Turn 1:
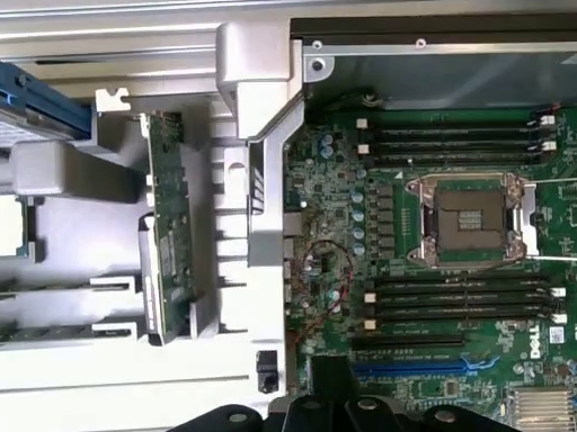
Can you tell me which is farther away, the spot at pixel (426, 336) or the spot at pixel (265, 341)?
The spot at pixel (426, 336) is more distant.
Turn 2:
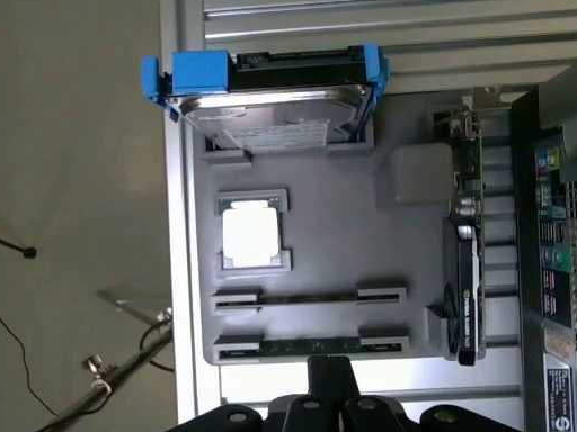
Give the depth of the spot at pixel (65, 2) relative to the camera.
About 128.4 cm.
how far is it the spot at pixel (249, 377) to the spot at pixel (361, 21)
30.5 cm or so.
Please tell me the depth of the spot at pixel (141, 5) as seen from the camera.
That's 126.3 cm.
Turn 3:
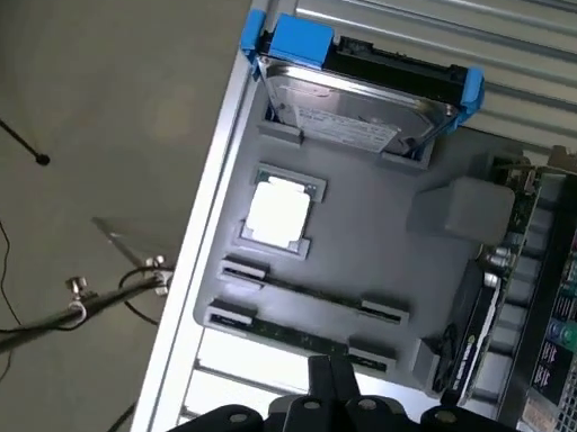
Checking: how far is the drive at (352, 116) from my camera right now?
Roughly 24.7 cm.
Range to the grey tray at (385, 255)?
About 34.6 cm.
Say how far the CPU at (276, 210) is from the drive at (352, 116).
They're about 11.5 cm apart.
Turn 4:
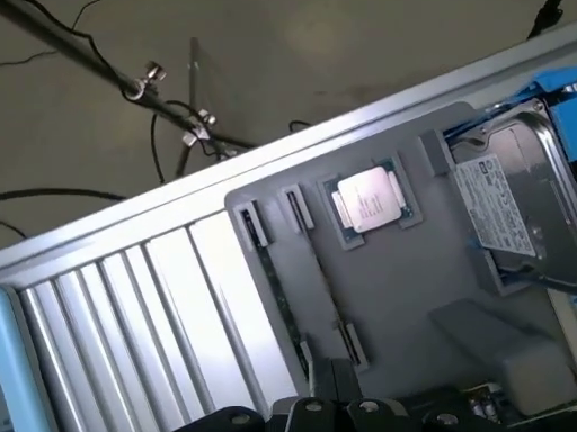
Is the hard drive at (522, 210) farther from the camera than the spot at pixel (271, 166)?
no
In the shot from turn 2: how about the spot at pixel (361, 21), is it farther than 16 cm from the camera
yes
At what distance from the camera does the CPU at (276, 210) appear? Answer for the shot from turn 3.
The CPU at (276, 210) sits about 33.9 cm away.
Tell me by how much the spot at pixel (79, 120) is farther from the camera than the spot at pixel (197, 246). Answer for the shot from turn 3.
91.1 cm.
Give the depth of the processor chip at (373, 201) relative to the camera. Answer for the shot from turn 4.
Depth: 33.0 cm.
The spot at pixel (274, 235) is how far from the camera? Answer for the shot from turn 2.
34.0 cm or so.
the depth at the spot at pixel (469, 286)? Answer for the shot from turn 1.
That's 35.6 cm.
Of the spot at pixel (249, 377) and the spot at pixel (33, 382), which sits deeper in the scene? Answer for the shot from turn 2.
The farther one is the spot at pixel (33, 382).
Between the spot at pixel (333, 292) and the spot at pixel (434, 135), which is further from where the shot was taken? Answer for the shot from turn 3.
The spot at pixel (333, 292) is further away.
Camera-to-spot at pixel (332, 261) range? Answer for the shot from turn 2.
The depth is 35.0 cm.
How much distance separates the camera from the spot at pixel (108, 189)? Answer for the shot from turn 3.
Looks like 126.3 cm.
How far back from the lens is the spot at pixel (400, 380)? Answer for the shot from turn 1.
The camera is 35.8 cm from the spot at pixel (400, 380).
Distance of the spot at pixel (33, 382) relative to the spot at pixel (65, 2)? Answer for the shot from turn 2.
I'd say 110.5 cm.
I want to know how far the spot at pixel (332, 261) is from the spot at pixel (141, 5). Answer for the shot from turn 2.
Around 121.0 cm, point to point.
